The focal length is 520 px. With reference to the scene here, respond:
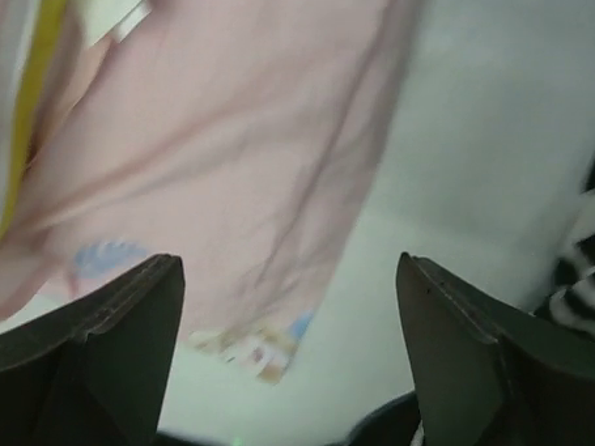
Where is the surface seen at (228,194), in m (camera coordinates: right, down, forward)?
(-0.043, -0.018, 0.322)

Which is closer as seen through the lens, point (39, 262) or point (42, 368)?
point (42, 368)

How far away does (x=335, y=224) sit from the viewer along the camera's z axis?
1.071ft

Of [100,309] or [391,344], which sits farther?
[391,344]

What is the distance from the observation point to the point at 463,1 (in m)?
0.25

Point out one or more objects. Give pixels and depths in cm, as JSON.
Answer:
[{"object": "pink pillowcase", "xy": [253, 102], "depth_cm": 28.7}]

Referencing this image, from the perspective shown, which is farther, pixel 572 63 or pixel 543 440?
pixel 572 63

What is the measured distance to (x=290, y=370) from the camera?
40.4 cm

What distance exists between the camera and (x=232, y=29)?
266 millimetres

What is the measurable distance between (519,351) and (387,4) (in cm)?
21.7

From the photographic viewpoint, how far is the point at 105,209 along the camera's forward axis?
1.109ft

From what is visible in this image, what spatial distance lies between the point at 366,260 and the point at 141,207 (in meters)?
0.15

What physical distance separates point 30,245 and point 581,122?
0.36m

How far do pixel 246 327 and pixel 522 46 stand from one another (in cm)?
25.8

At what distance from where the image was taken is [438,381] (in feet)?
0.36

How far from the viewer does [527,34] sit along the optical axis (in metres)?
0.25

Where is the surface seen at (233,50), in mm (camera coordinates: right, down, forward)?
(-34, -93, 272)

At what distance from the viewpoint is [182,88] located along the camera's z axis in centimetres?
28.6
